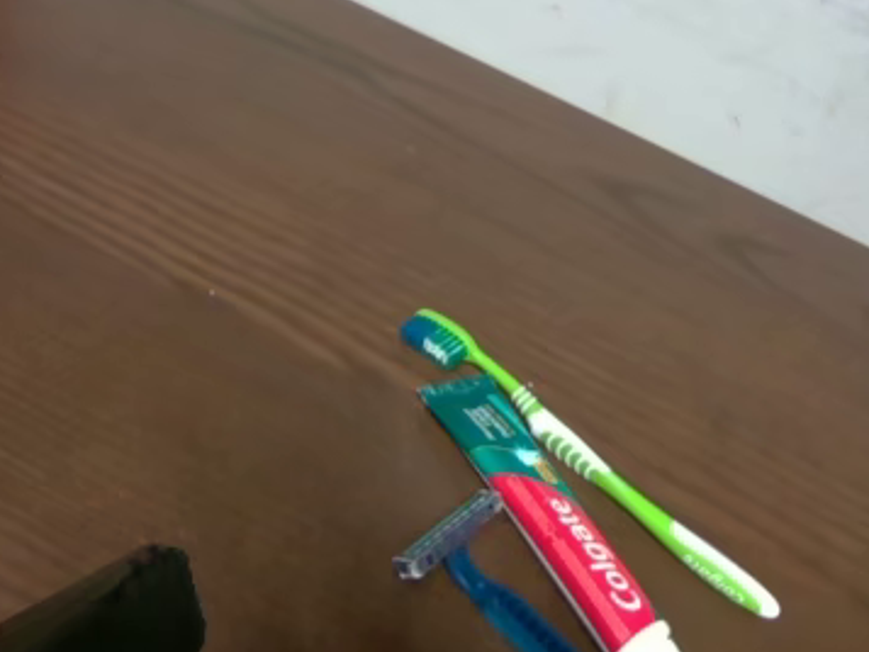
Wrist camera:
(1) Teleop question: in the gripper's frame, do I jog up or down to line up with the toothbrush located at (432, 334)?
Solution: Down.
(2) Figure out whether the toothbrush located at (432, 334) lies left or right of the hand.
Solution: Left.
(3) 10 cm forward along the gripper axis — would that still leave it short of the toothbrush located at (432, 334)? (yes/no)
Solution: Yes.
